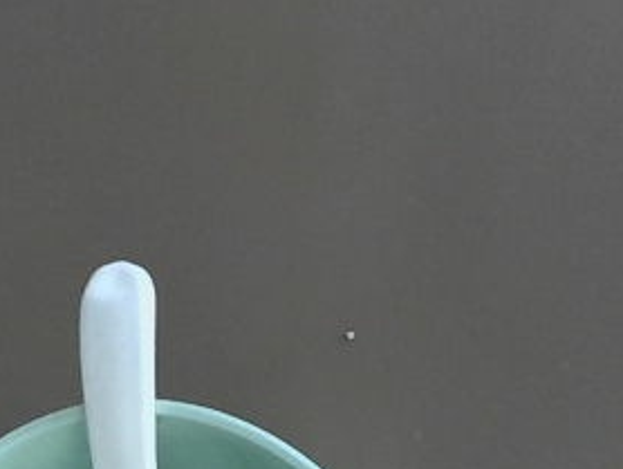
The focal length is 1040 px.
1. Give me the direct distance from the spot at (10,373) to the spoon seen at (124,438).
8.5cm.
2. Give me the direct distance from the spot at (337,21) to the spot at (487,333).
9.7cm.
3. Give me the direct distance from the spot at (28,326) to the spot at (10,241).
2.7cm.
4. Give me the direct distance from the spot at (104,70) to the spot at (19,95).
2.8cm.
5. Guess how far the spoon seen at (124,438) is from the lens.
22.9cm.
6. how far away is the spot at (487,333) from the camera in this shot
28.3cm.
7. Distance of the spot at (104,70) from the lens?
30.9cm.
